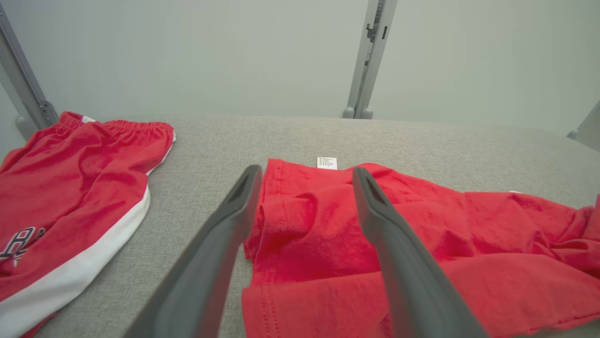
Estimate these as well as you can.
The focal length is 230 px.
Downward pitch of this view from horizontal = 39°
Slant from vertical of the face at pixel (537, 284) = 70°
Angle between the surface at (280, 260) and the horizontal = 55°
